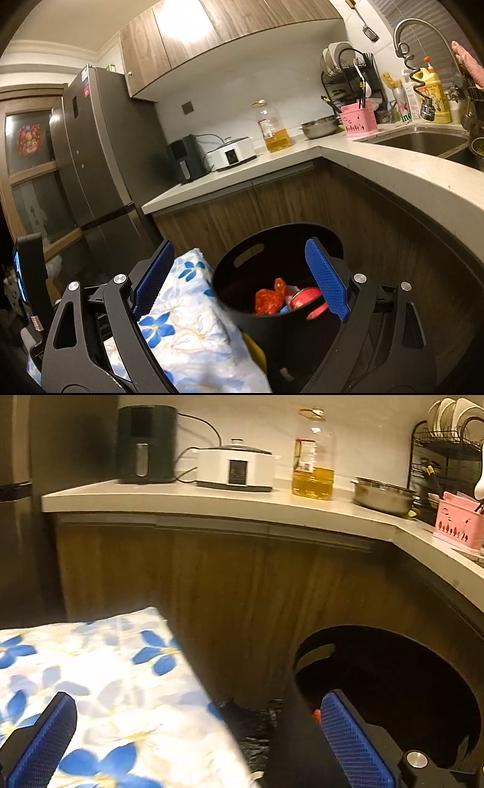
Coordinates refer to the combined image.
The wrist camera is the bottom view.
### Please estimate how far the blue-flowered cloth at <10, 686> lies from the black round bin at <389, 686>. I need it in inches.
19.1

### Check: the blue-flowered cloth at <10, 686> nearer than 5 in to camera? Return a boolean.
False

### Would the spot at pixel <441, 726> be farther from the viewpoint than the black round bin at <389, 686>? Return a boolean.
False

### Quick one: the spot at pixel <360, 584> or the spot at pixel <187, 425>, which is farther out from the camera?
spot at pixel <187, 425>

